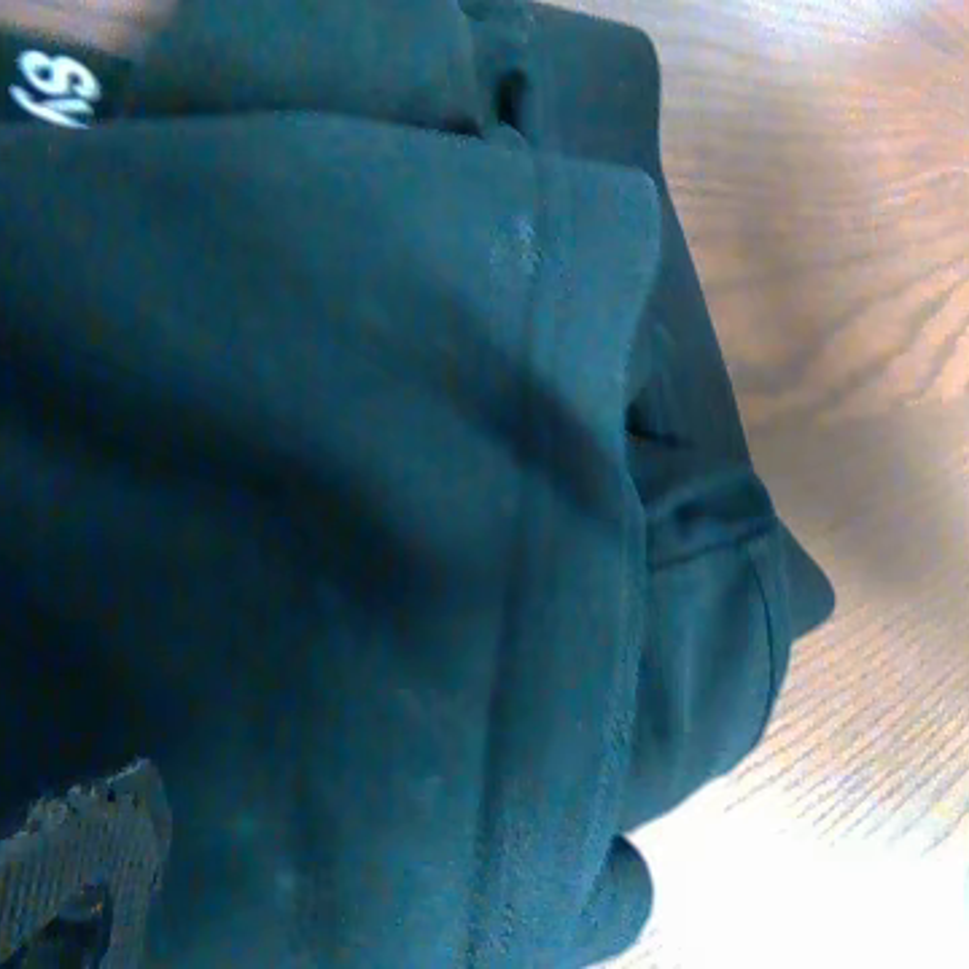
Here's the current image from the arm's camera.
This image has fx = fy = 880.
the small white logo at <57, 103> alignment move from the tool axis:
left by 3.3 inches, up by 2.6 inches
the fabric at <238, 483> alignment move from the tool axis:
left by 1.9 inches, up by 0.8 inches
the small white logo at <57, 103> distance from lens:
5.4 inches
